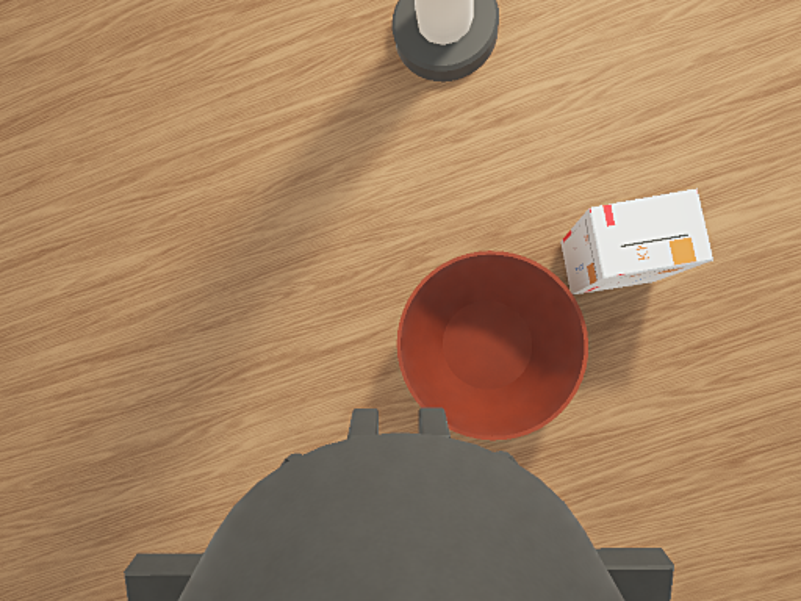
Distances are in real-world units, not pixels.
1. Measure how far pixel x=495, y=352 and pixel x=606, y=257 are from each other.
12.8 centimeters.
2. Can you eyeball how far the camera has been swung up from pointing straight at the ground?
9°.
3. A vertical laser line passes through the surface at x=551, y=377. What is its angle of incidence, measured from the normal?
63°.
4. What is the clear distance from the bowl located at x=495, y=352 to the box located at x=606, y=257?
1.3 centimeters.
